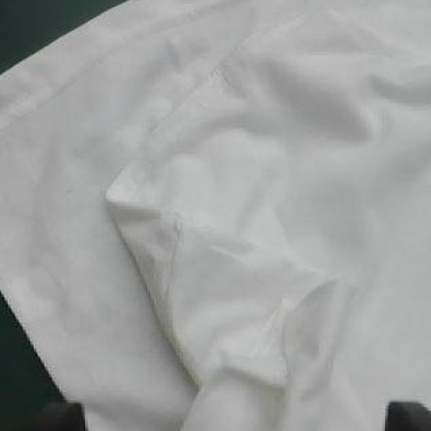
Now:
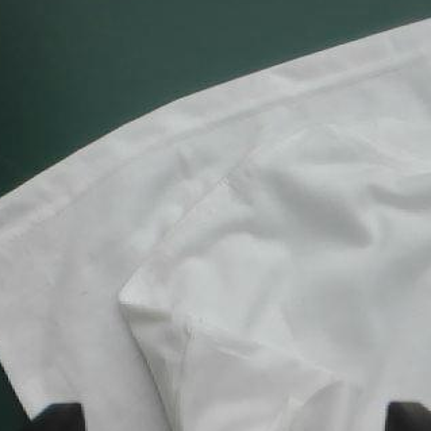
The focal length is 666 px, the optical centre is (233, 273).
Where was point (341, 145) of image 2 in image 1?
[340, 34]
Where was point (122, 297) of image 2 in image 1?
[109, 196]
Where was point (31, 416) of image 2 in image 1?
[21, 320]
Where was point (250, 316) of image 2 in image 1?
[243, 216]
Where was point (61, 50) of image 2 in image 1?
out of view
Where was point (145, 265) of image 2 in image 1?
[133, 161]
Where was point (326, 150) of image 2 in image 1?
[325, 39]
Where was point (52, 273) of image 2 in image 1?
[35, 169]
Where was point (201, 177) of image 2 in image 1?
[192, 68]
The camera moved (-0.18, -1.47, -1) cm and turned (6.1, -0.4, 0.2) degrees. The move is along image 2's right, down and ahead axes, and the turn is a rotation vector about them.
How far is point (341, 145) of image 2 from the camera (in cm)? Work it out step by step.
In image 1: (340, 34)
Lens distortion: small
Corrected for the turn = (340, 34) rotated by (-6.1, 0.4, -0.2) degrees = (341, 111)
Disparity in y = 111 − 145 = -34 px
Pixels from centre = 111 − 273 = -162 px
Depth = (focal length × move down − pixels from centre × move ahead) / disparity = (666 × (-1.47) − (-162) × (-1)) / (-34) = (-979.02 − 162) / (-34) = -1141.02 / (-34) = 33.6 cm
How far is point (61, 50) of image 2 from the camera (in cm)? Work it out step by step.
In image 1: out of view, so can't triangulate
Depth by eye ≈ 35.3 cm
